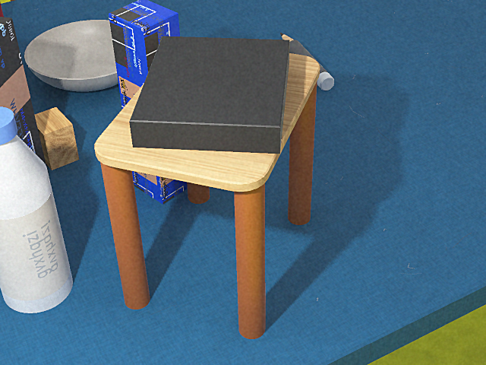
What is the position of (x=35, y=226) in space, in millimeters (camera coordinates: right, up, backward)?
(-154, -33, -554)

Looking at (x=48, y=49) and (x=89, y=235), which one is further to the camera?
(x=48, y=49)

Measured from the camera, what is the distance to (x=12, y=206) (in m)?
0.534

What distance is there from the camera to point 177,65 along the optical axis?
0.547 meters

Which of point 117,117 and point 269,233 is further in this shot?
point 269,233

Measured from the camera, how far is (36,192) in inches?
21.28

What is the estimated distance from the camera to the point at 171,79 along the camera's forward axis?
1.746ft

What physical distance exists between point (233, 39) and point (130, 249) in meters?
0.179

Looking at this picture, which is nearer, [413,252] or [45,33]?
[413,252]

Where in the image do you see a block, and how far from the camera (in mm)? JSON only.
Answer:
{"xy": [56, 138], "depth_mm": 734}

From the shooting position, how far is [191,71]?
0.541 m

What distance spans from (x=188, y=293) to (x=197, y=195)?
114 mm

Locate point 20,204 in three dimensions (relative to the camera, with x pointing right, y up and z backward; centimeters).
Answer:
(-16.0, -1.6, -53.6)

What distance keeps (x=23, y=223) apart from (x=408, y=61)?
0.538 metres

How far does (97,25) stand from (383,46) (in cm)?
35.8

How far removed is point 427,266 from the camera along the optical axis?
63.5cm

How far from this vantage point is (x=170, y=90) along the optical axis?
520 mm

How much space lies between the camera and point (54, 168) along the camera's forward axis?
750 millimetres
